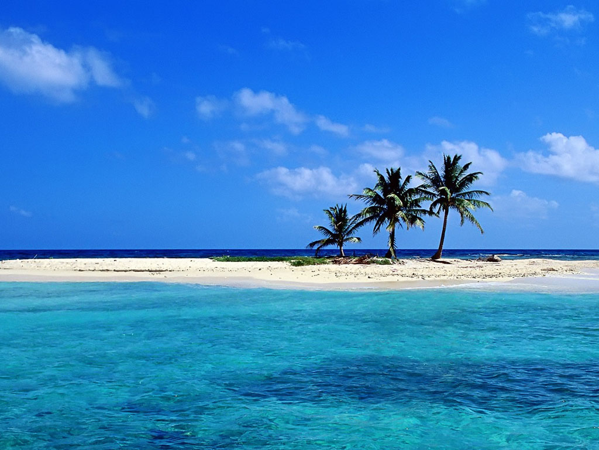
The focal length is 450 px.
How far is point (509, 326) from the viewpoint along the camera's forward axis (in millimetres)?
12141

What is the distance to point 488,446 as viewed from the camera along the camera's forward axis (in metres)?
5.21

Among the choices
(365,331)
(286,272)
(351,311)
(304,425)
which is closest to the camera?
(304,425)

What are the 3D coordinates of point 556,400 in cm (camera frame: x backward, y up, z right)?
(-662, -256, 375)

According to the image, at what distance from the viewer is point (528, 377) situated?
7684mm

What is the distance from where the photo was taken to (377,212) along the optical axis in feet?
129

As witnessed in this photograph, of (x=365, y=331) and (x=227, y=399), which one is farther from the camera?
(x=365, y=331)

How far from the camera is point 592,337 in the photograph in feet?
35.0

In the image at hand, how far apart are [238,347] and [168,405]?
3.41m

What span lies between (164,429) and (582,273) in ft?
106

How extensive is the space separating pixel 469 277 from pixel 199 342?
1955 centimetres

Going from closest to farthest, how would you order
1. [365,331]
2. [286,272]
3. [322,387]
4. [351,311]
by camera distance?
[322,387]
[365,331]
[351,311]
[286,272]

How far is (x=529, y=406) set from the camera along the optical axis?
639cm

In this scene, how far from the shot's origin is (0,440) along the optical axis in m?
5.27

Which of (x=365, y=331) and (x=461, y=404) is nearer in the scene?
(x=461, y=404)

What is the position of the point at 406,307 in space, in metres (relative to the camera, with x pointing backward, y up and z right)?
(-15.53, -2.81, 3.65)

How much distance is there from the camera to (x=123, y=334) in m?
11.3

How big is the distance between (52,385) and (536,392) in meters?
7.63

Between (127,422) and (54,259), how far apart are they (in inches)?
1660

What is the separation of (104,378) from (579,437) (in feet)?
23.0

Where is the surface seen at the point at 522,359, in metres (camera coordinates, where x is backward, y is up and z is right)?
(-8.81, -2.61, 4.33)

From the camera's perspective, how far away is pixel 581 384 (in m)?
7.30

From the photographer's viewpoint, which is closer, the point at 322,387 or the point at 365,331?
the point at 322,387
